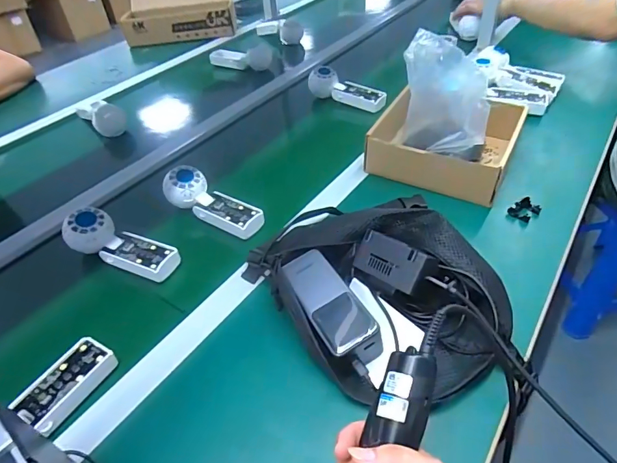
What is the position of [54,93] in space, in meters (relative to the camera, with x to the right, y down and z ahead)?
(-0.707, -0.385, 1.164)

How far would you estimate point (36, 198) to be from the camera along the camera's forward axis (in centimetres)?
109.3

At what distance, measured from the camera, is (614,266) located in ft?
3.671

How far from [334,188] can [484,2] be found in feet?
2.360

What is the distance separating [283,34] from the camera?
118.2 centimetres

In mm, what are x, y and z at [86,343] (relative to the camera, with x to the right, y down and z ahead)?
(-242, 121, 455)

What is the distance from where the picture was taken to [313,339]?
0.418 meters

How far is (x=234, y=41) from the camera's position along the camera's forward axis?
1224 mm

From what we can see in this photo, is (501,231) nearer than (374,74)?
Yes

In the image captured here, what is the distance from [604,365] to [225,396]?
144.0 centimetres

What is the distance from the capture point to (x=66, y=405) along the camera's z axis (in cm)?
41.2

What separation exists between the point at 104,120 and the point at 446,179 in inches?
26.63

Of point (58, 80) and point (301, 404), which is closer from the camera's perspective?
point (301, 404)

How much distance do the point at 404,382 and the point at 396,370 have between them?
0.013 m

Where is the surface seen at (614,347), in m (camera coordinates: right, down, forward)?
(0.997, 0.378, 1.357)

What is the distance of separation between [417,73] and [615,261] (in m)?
0.864

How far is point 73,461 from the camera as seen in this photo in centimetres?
36.2

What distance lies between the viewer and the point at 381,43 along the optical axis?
135.1 centimetres

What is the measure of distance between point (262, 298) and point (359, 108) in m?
0.522

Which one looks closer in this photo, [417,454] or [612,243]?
[417,454]

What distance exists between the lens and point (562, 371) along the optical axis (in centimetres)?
142.6

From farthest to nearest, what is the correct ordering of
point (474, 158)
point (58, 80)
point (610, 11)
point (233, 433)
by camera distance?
point (58, 80) → point (610, 11) → point (474, 158) → point (233, 433)

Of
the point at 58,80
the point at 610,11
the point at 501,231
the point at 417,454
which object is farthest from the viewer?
the point at 58,80
